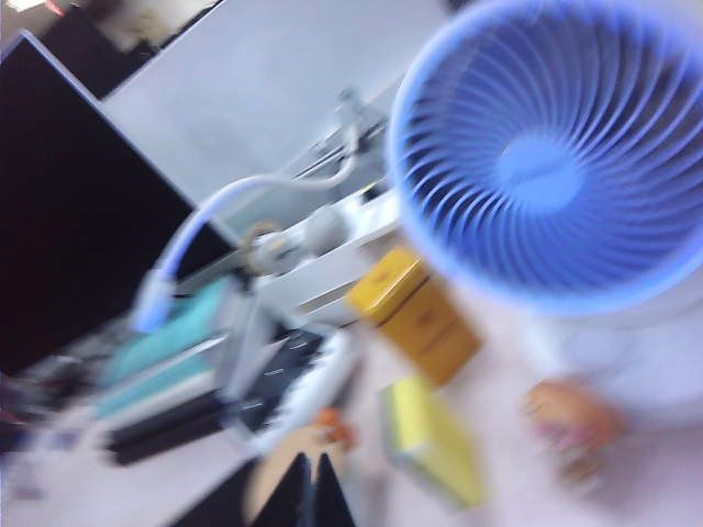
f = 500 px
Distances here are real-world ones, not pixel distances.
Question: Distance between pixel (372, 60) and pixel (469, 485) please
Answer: 0.674 m

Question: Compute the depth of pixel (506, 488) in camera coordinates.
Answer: 0.421 m

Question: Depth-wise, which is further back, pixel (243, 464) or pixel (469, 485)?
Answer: Pixel (243, 464)

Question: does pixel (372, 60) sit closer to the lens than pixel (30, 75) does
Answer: No

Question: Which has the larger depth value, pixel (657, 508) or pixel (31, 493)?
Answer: Pixel (31, 493)

